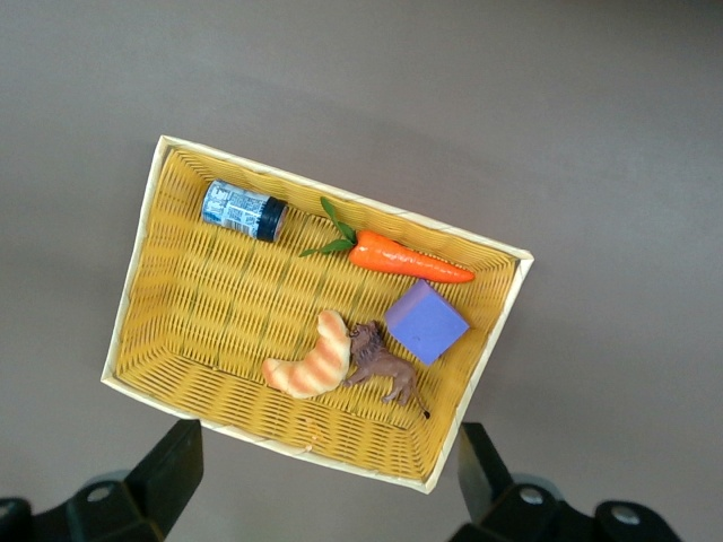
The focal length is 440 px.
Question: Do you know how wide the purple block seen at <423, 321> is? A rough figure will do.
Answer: Approximately 75 millimetres

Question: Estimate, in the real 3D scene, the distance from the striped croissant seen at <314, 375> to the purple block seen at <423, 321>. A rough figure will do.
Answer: Approximately 140 millimetres

